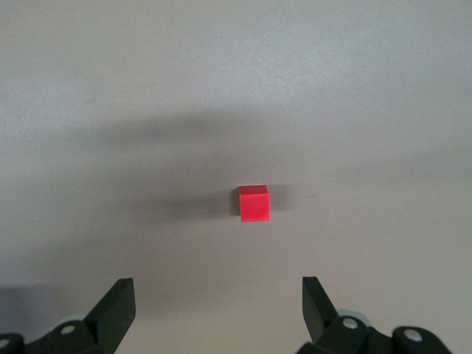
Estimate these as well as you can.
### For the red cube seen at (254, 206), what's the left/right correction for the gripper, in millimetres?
33 mm to the right

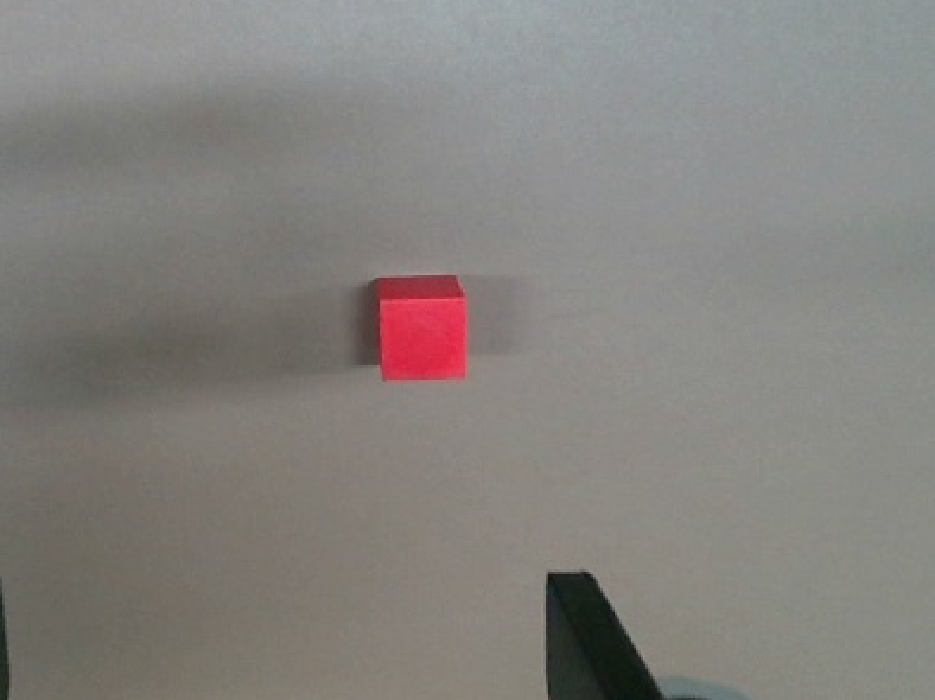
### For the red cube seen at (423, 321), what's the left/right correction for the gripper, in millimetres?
48 mm to the right

